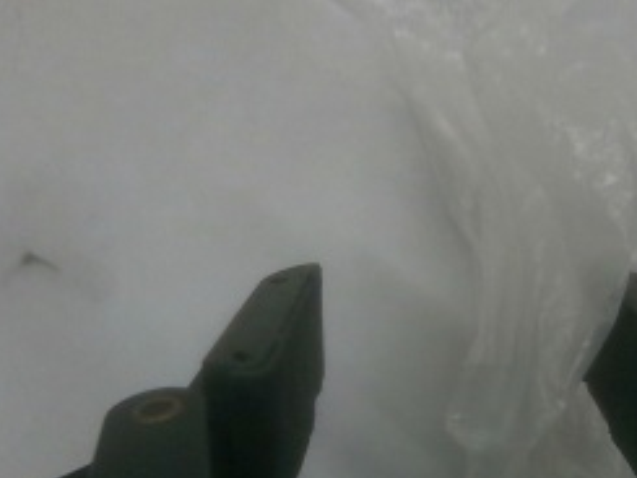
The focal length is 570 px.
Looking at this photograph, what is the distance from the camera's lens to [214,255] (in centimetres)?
14.2

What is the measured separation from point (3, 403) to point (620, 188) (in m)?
0.14

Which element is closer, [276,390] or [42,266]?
[276,390]

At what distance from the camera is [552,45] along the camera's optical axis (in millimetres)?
142

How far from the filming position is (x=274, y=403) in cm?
7.0

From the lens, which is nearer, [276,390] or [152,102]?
[276,390]

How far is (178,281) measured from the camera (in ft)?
0.46

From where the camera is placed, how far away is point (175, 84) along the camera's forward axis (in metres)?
0.16

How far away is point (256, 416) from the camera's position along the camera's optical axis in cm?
7.0

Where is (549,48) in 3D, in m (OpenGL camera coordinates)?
(0.060, 0.050, -0.142)

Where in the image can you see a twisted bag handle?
(531,385)

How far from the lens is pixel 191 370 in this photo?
5.22 inches

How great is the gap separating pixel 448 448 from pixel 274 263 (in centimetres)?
5.9

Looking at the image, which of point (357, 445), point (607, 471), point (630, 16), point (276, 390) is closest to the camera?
point (276, 390)

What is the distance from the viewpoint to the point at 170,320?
138 mm

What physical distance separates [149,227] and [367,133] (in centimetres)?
5.9

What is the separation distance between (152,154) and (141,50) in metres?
0.03

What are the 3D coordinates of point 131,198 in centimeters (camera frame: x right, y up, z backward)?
(-4.6, 1.0, -15.1)
